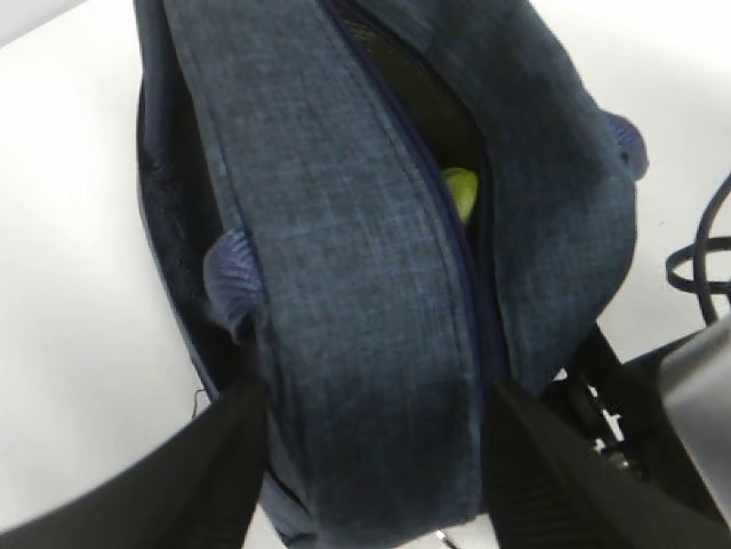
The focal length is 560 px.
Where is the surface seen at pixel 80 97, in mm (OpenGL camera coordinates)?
(-206, 114, -411)

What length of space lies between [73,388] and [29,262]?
3.53 inches

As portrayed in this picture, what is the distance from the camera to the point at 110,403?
0.30 metres

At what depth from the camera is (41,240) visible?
352 millimetres

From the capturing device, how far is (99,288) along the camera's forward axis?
33.6 cm

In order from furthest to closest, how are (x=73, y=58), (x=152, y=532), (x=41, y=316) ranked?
(x=73, y=58) → (x=41, y=316) → (x=152, y=532)

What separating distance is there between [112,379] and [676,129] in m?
0.40

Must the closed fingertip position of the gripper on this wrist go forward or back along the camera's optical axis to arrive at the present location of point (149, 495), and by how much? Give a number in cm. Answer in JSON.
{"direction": "back", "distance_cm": 4.8}

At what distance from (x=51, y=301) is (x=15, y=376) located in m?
0.05

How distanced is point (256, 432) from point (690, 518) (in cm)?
7.1

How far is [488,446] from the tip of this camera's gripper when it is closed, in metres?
0.02

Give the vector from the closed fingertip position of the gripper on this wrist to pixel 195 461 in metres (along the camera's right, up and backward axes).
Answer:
(-0.027, 0.006, 0.039)

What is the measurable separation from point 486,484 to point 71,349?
10.95 inches

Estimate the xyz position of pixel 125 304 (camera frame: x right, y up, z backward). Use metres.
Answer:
(-0.141, -0.029, -0.332)

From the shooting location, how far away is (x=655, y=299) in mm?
339

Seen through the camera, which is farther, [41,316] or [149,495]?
[41,316]

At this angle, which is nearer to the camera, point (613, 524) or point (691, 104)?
point (613, 524)

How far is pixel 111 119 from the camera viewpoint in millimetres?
401

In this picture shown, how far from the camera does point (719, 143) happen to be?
39.6cm

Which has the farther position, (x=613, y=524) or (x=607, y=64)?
(x=607, y=64)

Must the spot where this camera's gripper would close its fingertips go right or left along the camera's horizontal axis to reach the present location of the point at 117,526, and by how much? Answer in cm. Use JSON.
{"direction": "left", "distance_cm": 3.1}

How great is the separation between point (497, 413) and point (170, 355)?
9.87 inches

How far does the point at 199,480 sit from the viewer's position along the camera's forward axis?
2.99 inches

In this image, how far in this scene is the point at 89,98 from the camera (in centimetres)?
41.0

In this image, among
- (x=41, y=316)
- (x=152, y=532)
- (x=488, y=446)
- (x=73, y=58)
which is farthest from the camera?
(x=73, y=58)

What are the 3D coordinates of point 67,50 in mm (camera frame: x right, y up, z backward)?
(-228, 157, -435)

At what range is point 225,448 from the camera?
87 millimetres
